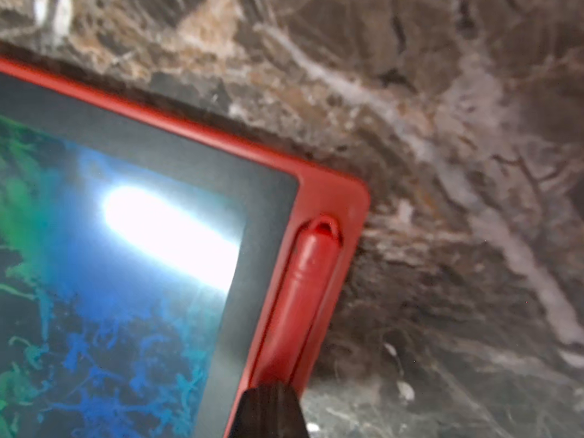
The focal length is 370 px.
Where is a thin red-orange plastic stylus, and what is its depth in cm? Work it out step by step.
Position in the image: (309, 292)
Edge pixels: (276, 297), (320, 311)
Apparent size = √((320 − 276)² + (311 − 297)²) = 46 px
True size ≈ 1.1 cm
Depth = focal length × true size / apparent size = 370 × 1.1 / 46 = 8.8 cm
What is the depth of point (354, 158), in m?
0.078
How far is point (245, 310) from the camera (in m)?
0.091
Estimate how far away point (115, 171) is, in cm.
8.6
